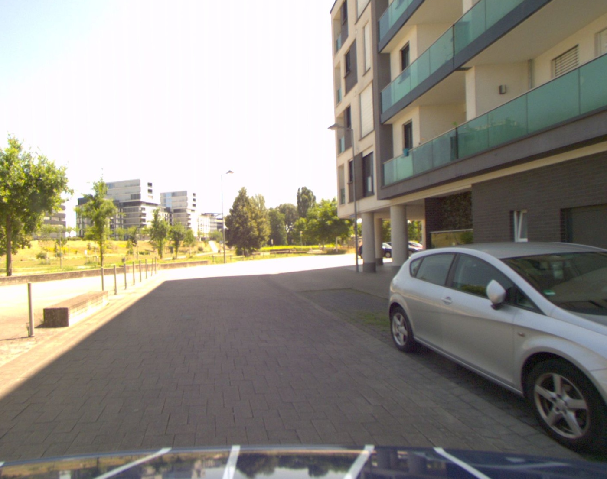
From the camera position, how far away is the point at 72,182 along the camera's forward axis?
18.6 metres

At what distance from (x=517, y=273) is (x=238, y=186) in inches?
1649

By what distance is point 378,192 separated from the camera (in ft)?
55.2

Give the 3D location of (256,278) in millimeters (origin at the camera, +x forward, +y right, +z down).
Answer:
(19110, -2483, 1939)

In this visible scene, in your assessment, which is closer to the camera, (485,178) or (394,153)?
(485,178)

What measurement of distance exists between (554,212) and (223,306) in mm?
7767

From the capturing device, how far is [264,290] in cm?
1415

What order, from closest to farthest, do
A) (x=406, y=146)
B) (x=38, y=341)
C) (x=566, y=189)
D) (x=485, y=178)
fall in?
(x=38, y=341) < (x=566, y=189) < (x=485, y=178) < (x=406, y=146)

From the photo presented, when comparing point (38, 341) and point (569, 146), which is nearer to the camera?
point (38, 341)

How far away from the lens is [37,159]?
17.3m

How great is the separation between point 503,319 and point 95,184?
31621mm

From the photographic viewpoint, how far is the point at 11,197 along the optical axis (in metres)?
16.7

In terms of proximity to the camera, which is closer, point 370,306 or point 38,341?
point 38,341

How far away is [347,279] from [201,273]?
9389 millimetres

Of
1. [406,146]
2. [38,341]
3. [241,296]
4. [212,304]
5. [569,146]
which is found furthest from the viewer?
[406,146]

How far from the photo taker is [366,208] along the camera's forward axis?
19599mm

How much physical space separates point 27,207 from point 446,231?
18.4m

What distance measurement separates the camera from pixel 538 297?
507 centimetres

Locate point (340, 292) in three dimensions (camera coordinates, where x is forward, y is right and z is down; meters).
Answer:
(12.95, 1.01, 1.72)

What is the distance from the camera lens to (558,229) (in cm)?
943

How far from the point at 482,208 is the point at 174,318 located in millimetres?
8672

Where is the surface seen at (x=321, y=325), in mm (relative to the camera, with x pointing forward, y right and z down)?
(8127, 268, 1752)

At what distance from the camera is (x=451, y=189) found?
13.0 m
